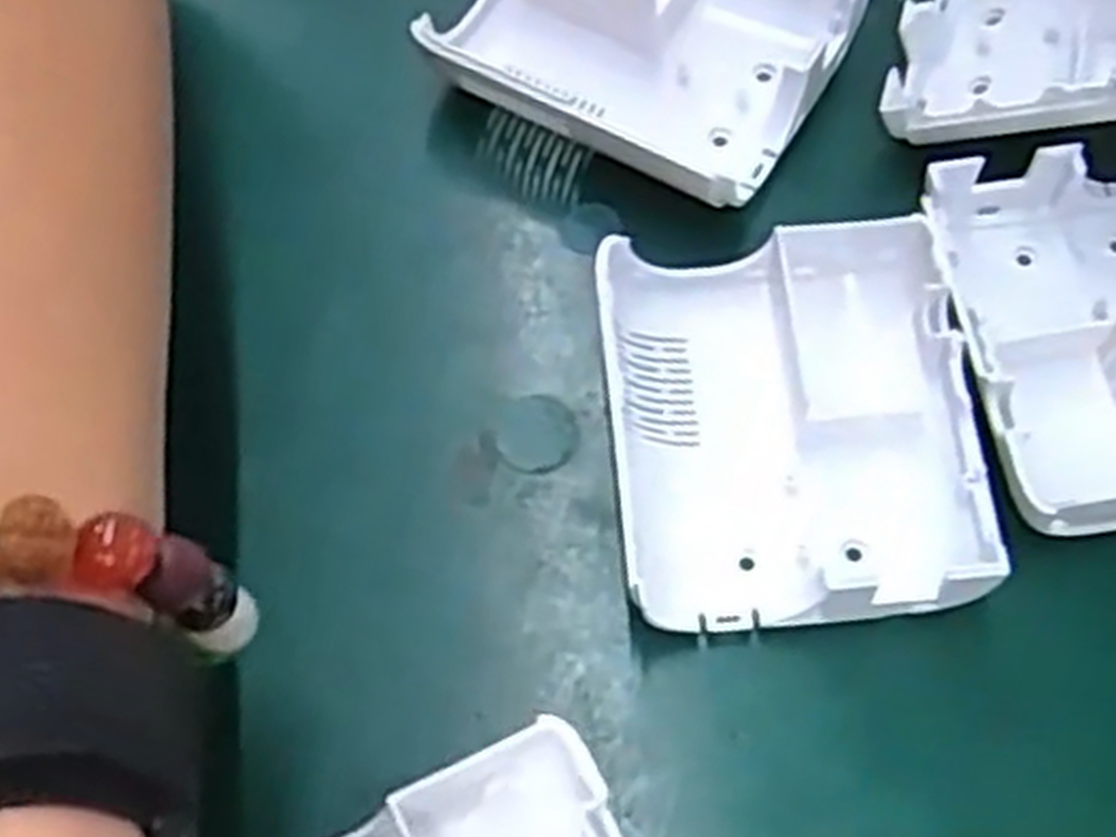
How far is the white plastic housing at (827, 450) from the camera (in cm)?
24.4
